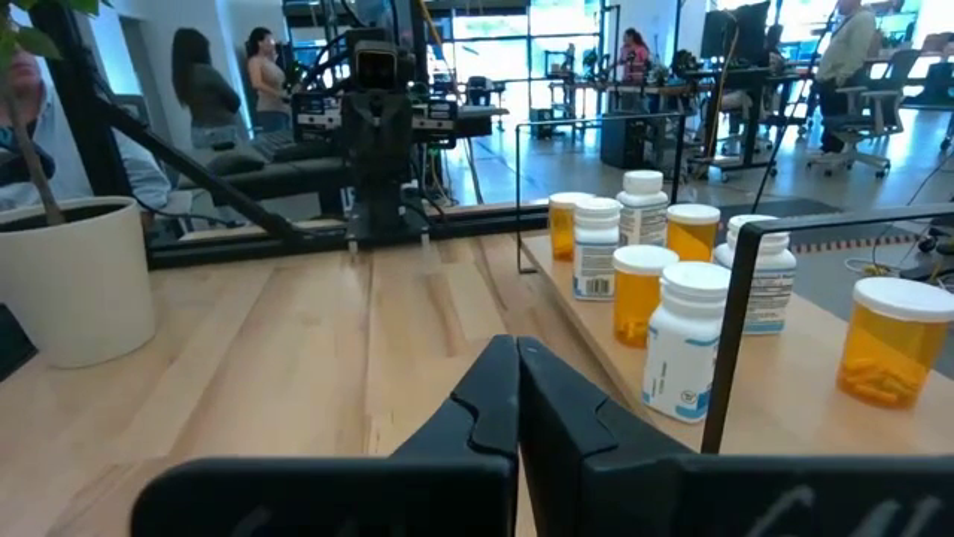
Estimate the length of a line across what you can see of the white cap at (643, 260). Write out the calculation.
Physical size: about 4.3 cm
Edges: (613, 260), (677, 260)
Size in the image = 677 - 613 = 64 px
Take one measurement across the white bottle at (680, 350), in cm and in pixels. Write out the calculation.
Physical size: about 9.1 cm
Edges: (670, 416), (696, 261)
Size in the image = sqrt((696 - 670)^2 + (416 - 261)^2) = 157 px
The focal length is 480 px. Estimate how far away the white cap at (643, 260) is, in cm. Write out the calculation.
Distance = focal length * physical size / size in the image = 480 * 4.3 / 64 = 32.2 cm
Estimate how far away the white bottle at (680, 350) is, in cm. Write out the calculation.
Distance = focal length * physical size / size in the image = 480 * 9.1 / 157 = 27.8 cm
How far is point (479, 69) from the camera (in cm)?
381.7
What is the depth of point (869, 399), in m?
0.286
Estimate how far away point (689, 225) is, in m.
0.434
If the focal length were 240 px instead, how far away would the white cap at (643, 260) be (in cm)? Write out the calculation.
Distance = focal length * physical size / size in the image = 240 * 4.3 / 64 = 16.1 cm
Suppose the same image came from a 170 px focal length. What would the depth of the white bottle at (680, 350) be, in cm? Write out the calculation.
Distance = focal length * physical size / size in the image = 170 * 9.1 / 157 = 9.9 cm
